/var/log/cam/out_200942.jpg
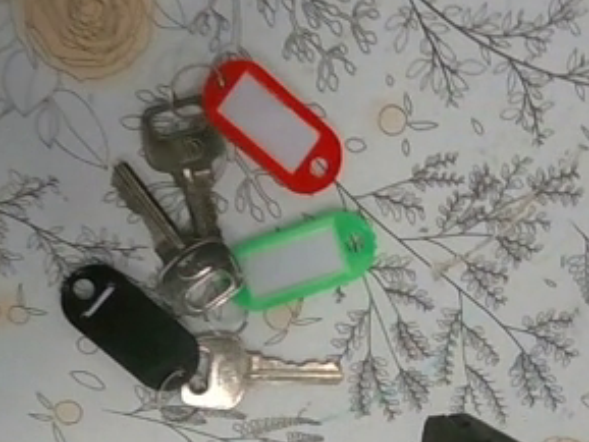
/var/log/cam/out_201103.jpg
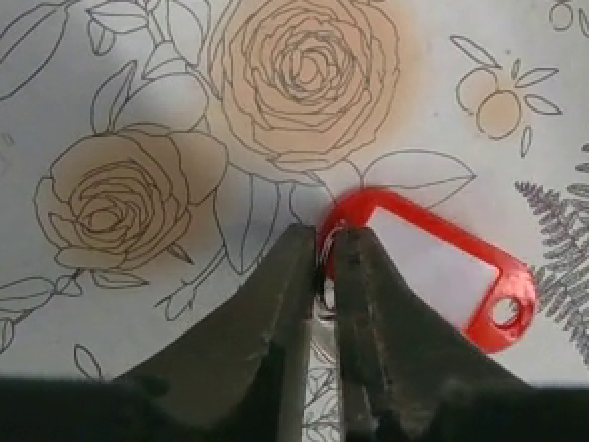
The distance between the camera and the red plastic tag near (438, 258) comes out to 0.165 m.
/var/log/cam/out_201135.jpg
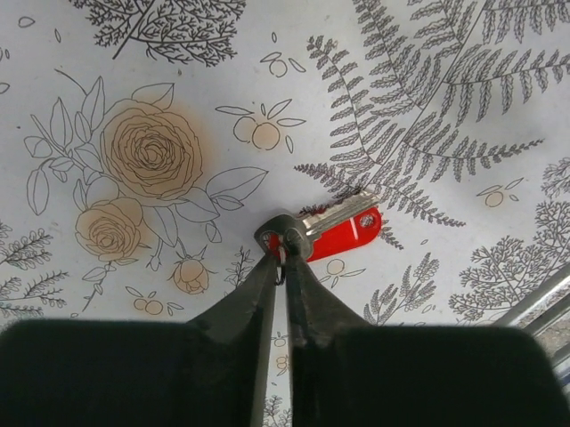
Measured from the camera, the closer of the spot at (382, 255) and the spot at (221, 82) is the spot at (221, 82).
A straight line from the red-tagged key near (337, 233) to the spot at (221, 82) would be 0.074 m long.
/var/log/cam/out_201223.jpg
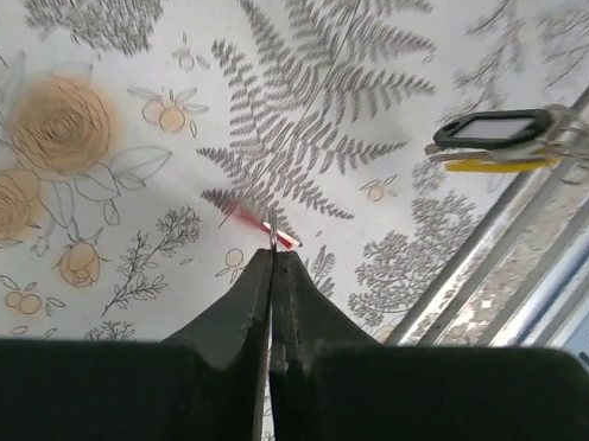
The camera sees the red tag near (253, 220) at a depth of 0.209 m.
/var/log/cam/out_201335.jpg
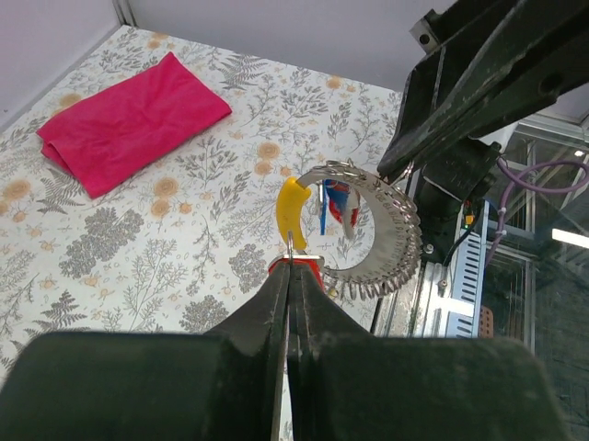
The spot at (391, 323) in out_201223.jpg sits 0.238 m from the camera.
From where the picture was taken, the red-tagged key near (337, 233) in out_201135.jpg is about 0.145 m away.
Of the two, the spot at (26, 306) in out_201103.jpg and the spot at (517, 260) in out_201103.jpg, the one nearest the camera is the spot at (26, 306) in out_201103.jpg.
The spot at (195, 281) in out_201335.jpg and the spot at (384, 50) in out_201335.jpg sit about 0.576 m from each other.
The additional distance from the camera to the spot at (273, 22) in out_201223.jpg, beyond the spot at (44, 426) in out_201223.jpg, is 0.164 m.
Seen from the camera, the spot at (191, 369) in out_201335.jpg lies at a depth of 0.031 m.
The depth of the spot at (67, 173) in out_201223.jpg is 0.184 m.
